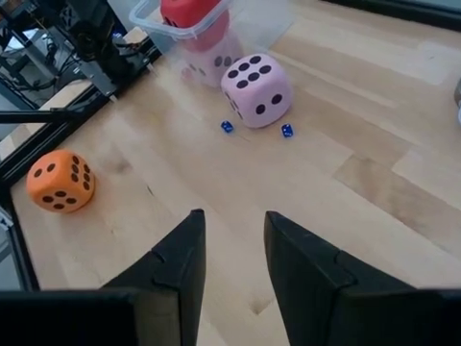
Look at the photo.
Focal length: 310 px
Quick one: is the pink die at (255, 86) under 5 cm wide? Return JSON.

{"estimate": false}

Distance of the pink die at (255, 86) relative to the dice at (60, 177), in centimetres? Return JSON.

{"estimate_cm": 33.3}

Is the dice at (60, 177)'s width under 20 cm? Return JSON.

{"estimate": true}

Say which is nearer to the lens: the small blue die at (226, 125) or the pink die at (255, 86). Return JSON.

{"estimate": "pink die"}

